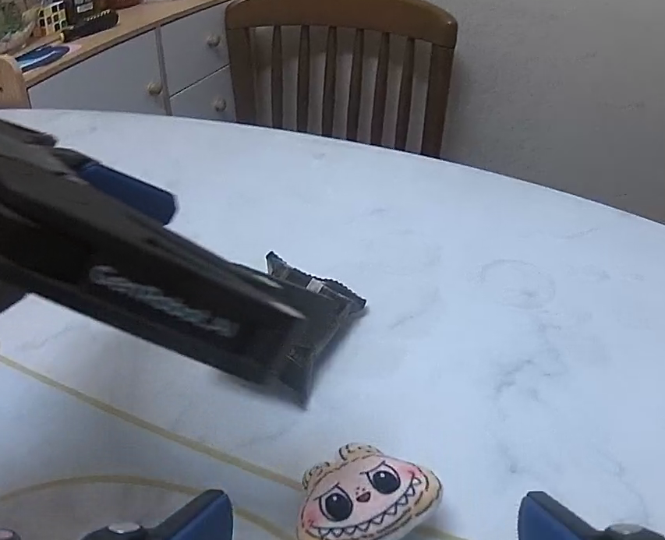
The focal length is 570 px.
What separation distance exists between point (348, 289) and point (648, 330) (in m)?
0.17

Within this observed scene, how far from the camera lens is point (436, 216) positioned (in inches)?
15.34

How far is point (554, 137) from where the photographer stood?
1.04 metres

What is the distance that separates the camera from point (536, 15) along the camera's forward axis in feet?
3.04

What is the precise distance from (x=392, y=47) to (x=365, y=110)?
145 millimetres

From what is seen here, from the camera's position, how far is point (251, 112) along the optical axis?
1.18 metres

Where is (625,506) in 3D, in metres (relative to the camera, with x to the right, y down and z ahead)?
(0.124, 0.097, 0.208)

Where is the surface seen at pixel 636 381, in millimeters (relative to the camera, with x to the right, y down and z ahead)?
(156, 53, 265)

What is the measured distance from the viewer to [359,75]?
1.09 metres

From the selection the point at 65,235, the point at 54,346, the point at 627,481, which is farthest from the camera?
the point at 54,346

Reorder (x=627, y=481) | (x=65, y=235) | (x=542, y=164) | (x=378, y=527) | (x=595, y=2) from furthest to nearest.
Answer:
(x=542, y=164) → (x=595, y=2) → (x=627, y=481) → (x=378, y=527) → (x=65, y=235)

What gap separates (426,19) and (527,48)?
0.20 m

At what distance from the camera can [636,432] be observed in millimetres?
240

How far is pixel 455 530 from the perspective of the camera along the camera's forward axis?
20.7cm

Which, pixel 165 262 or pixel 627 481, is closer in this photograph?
pixel 165 262

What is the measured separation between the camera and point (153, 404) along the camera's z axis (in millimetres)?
264

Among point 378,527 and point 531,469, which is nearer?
point 378,527

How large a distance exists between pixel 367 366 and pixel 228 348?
0.503ft

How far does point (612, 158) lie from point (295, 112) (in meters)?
0.63

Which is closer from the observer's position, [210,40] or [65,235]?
[65,235]

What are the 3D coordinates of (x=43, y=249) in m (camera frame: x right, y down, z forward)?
(-0.063, -0.006, 0.115)

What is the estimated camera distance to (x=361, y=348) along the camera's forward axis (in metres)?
0.29

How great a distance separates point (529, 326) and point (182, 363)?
0.18 metres
